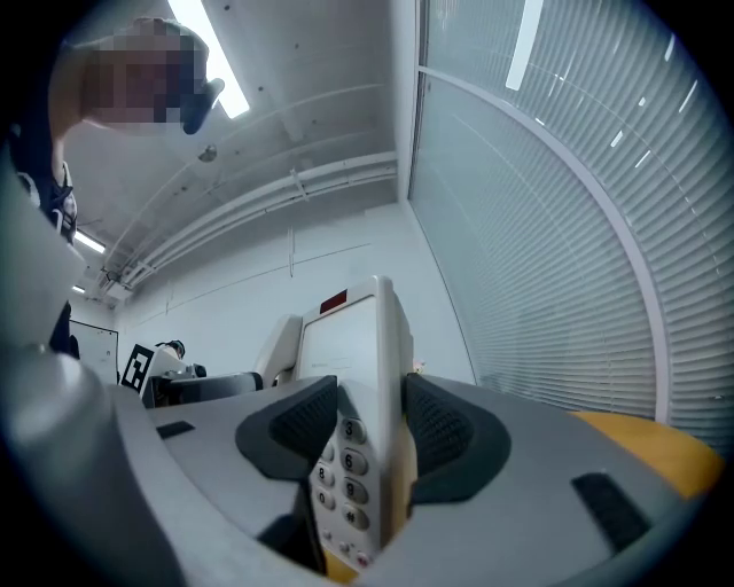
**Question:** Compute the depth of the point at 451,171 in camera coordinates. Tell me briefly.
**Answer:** I'd estimate 2.6 feet.

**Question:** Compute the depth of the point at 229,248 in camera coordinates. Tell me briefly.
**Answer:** I'd estimate 7.1 feet.

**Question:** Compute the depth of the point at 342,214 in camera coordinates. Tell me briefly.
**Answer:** I'd estimate 6.7 feet.

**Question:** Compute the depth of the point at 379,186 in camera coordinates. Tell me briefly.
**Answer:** I'd estimate 7.2 feet.

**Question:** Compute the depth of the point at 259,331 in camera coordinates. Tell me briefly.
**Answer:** I'd estimate 5.3 feet.

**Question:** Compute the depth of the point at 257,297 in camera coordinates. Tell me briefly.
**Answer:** I'd estimate 5.8 feet.

